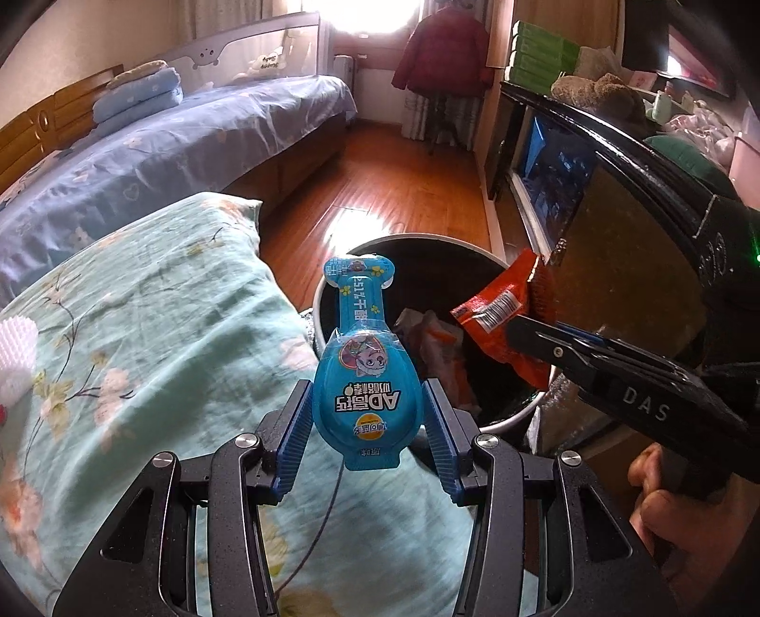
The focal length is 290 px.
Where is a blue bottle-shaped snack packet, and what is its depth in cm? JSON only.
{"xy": [366, 375], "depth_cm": 11.3}
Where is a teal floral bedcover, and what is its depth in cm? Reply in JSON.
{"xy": [143, 332], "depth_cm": 16.7}
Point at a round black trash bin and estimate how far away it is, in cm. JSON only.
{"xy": [427, 273], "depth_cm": 30.7}
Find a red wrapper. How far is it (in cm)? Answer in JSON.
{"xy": [499, 309], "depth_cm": 15.7}
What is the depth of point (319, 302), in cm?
21.4
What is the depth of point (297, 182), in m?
1.16
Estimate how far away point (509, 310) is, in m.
0.15
